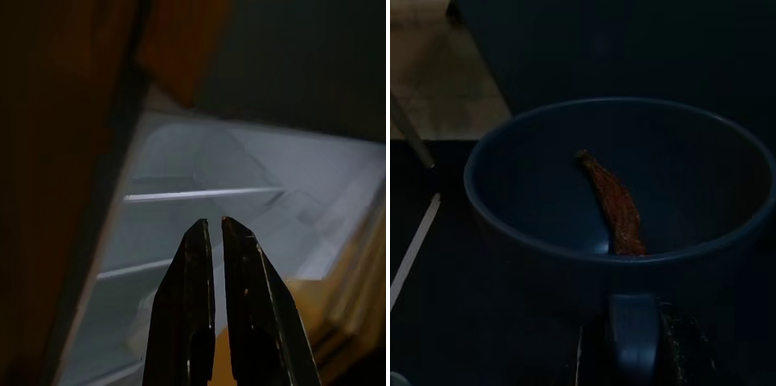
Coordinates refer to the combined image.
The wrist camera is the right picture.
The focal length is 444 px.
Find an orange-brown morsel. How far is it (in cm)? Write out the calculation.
Position in the image: (610, 205)
Edge pixels: (599, 207), (630, 195)
Apparent span = √((630 − 599)² + (207 − 195)²) = 33 px
True span ≈ 1.4 cm
Depth = focal length × true span / apparent span = 444 × 1.4 / 33 = 18.8 cm
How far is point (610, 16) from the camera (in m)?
0.464
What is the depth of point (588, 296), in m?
0.109
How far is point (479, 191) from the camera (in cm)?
12.8
